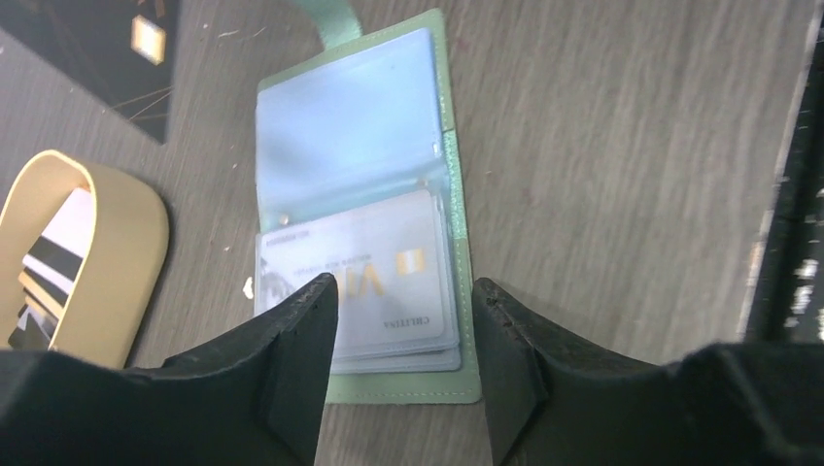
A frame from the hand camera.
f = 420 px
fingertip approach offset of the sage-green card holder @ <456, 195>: 3 cm.
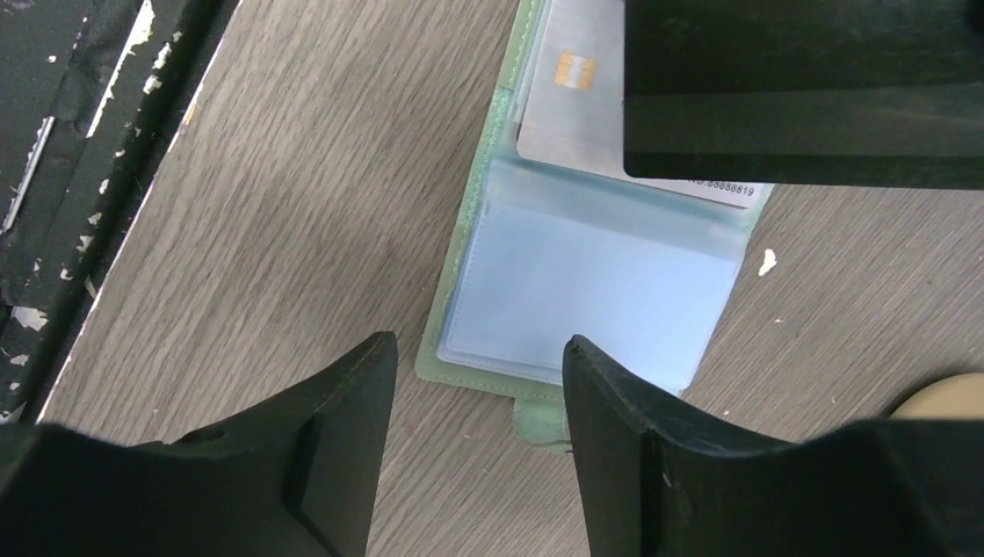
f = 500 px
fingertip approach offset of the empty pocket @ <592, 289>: 3 cm.
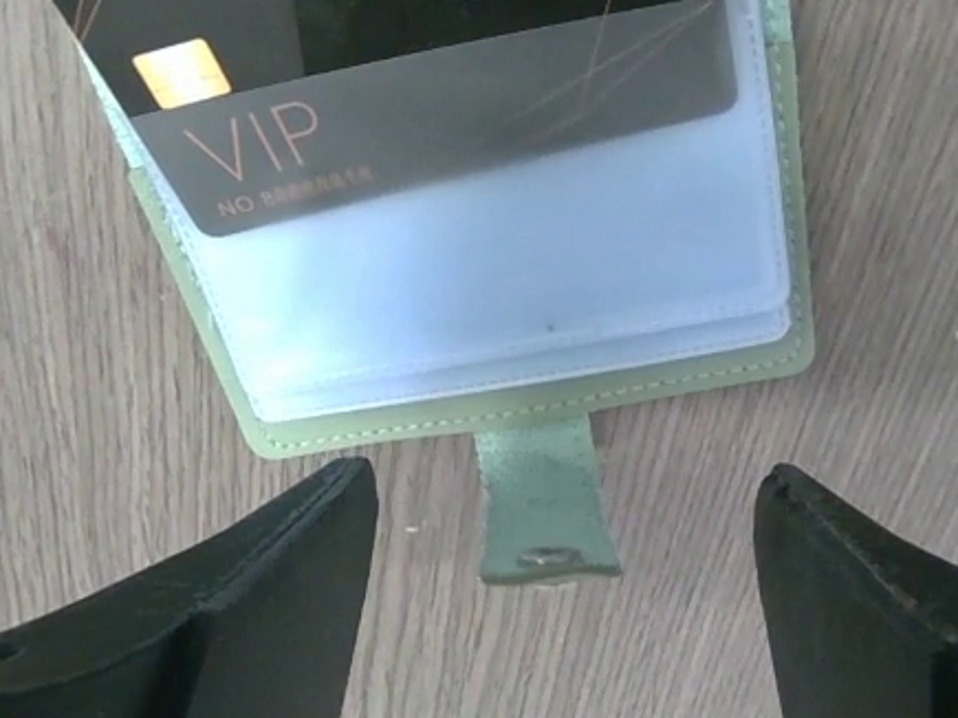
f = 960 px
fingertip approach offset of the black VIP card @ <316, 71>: 3 cm.
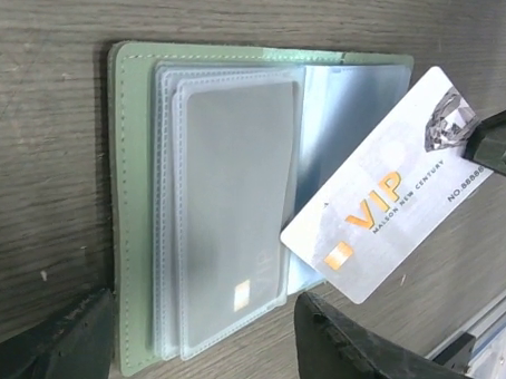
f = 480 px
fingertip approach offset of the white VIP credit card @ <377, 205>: 5 cm.
